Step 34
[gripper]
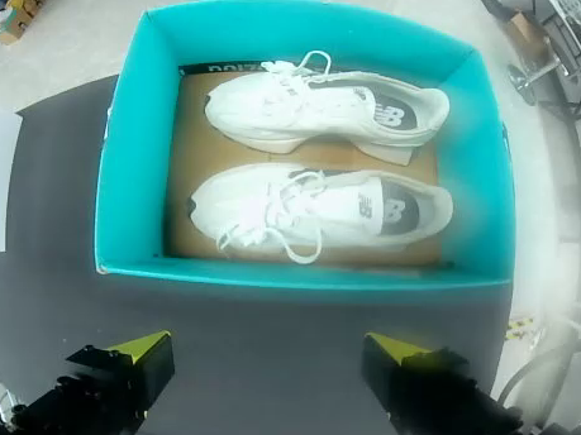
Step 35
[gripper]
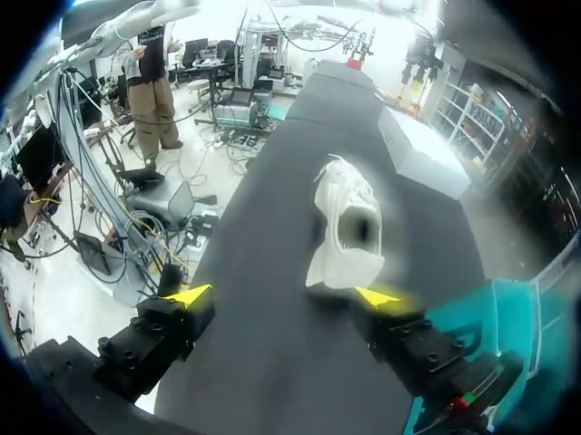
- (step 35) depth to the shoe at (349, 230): 25 cm
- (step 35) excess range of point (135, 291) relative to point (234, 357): 48 cm
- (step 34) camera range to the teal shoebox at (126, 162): 22 cm
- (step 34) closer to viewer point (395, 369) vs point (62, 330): point (395, 369)
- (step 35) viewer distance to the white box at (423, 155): 41 cm
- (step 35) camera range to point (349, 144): 55 cm
